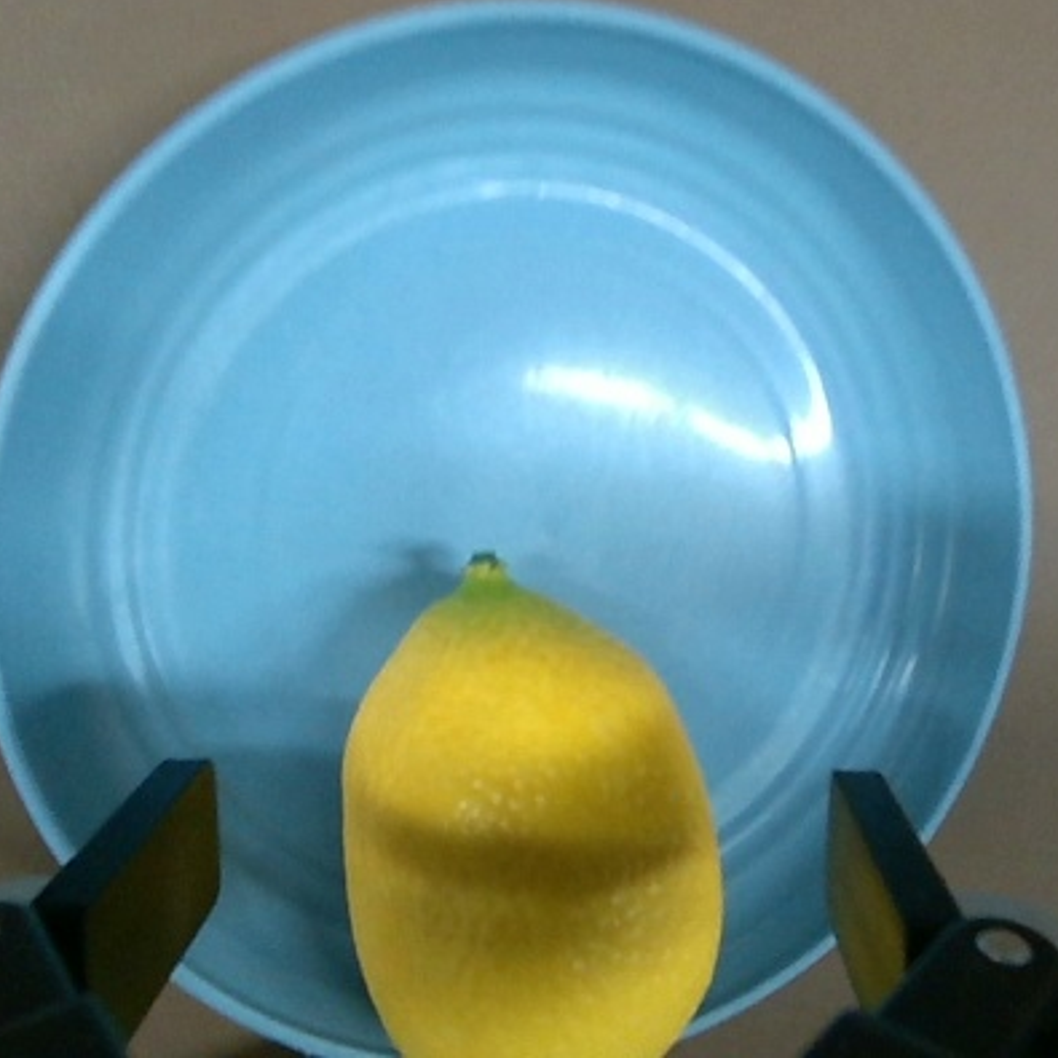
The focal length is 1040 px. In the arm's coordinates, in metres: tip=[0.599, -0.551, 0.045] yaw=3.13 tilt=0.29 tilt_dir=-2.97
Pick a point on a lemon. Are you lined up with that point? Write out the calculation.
Lemon: pixel (531, 842)
Where the gripper would land: (524, 819)
Offset right in the image: about -0.001 m
Offset up in the image: about 0.001 m
Image right, in the arm's axes = (cos(yaw), sin(yaw)) = (cos(3.13), sin(3.13)) = (-1.000, 0.012)
Image up, in the arm's axes = (-sin(yaw), cos(yaw)) = (-0.012, -1.000)
Move = offset right * image right + offset up * image up = -0.001 * (-1.000, 0.012) + 0.001 * (-0.012, -1.000) = (0.001, -0.001) m
Target = tip + move = (0.599, -0.551) + (0.001, -0.001) = (0.600, -0.552) m
Length of the move = sqrt(0.001^2 + (-0.001)^2) = 0.001 m
Lined up (within 0.02 m)? 0.001 < 0.02, so yes
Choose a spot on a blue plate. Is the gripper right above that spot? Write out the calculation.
Blue plate: pixel (547, 282)
Where the gripper would land: (524, 819)
Offset right in the image: about 0.016 m
Offset up in the image: about 0.088 m
Image right, in the arm's axes = (cos(yaw), sin(yaw)) = (cos(3.13), sin(3.13)) = (-1.000, 0.012)
Image up, in the arm's axes = (-sin(yaw), cos(yaw)) = (-0.012, -1.000)
Move = offset right * image right + offset up * image up = 0.016 * (-1.000, 0.012) + 0.088 * (-0.012, -1.000) = (-0.017, -0.088) m
Target = tip + move = (0.599, -0.551) + (-0.017, -0.088) = (0.582, -0.639) m
Length of the move = sqrt((-0.017)^2 + (-0.088)^2) = 0.090 m
Lined up (within 0.02 m)? 0.090 >= 0.02, so no
